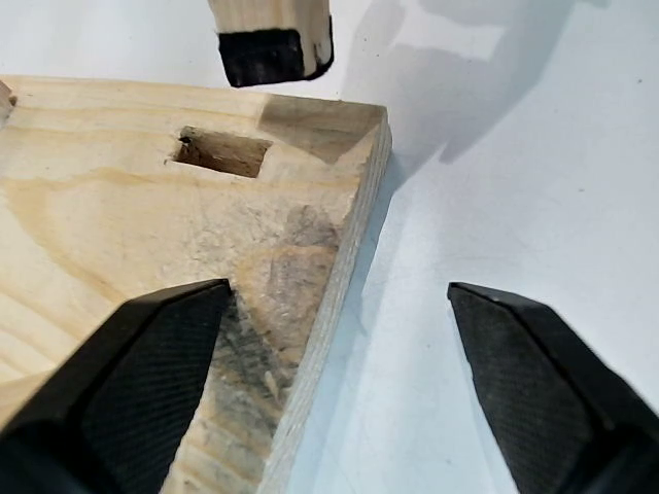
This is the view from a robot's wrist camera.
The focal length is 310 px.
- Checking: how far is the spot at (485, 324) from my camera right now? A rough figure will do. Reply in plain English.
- The spot at (485, 324) sits 79 mm from the camera.
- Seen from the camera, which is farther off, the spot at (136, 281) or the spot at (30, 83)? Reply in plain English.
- Between the spot at (136, 281) and the spot at (30, 83), the greater distance from the camera belongs to the spot at (30, 83).
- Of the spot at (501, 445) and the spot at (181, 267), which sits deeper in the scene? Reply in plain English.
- Of the spot at (501, 445) and the spot at (181, 267), the one sitting further away is the spot at (181, 267).
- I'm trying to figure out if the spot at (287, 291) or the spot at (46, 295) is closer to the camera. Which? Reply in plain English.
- Of the spot at (46, 295) and the spot at (287, 291), the one nearer the lens is the spot at (287, 291).
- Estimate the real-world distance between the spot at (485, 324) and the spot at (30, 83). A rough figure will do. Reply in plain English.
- distance from the spot at (485, 324) to the spot at (30, 83) is roughly 219 mm
